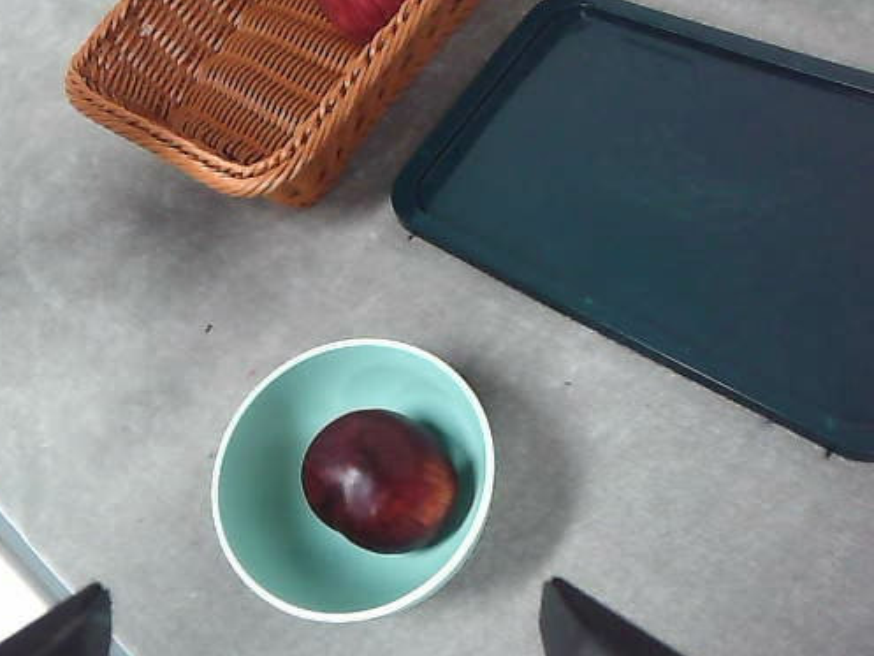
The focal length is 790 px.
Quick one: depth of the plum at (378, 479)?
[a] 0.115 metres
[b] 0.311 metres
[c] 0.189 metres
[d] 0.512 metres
[b] 0.311 metres
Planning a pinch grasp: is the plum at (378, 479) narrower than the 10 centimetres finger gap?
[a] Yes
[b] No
[a] Yes
